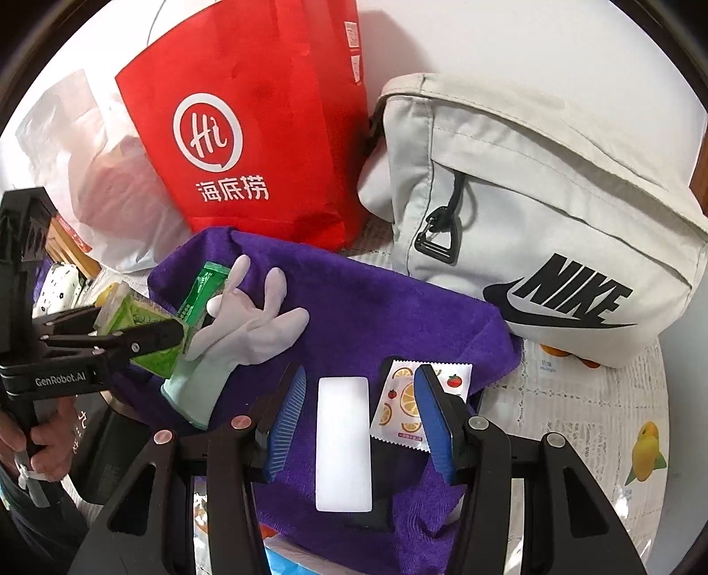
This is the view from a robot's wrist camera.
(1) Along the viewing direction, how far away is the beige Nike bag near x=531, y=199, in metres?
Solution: 0.132 metres.
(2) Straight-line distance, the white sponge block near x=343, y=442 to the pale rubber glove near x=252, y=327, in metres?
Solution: 0.122 metres.
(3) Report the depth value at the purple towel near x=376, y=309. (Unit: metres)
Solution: 0.235 metres.
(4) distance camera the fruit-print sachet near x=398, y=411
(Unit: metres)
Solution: 0.180 metres.
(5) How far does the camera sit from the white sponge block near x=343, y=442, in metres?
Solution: 0.132 metres.
